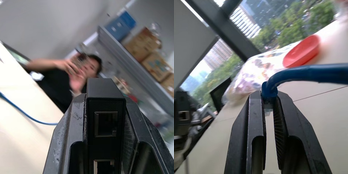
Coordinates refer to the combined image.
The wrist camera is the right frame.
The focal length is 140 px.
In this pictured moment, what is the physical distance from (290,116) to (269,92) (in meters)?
0.019

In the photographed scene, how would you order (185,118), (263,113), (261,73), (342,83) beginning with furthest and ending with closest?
1. (261,73)
2. (185,118)
3. (263,113)
4. (342,83)

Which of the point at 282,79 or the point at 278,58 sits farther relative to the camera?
the point at 278,58

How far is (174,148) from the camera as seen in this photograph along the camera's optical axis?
22.9 cm

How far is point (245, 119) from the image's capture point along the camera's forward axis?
6.8cm

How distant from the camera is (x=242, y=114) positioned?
0.234ft

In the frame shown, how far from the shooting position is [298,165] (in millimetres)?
61

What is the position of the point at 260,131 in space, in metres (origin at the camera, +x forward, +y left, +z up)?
(0.061, 0.000, -0.019)

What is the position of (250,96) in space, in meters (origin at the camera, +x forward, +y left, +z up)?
(0.084, 0.006, -0.006)

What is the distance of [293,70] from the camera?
0.063 meters

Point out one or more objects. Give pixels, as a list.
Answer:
- blue Ethernet cable (315, 74)

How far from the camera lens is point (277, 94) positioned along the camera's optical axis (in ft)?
0.283

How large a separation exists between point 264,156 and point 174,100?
18.3 cm

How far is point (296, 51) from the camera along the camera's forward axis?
53.2cm

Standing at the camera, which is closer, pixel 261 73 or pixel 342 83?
pixel 342 83

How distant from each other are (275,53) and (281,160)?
581 mm

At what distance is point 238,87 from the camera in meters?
0.664

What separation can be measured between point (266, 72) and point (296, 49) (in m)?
0.140
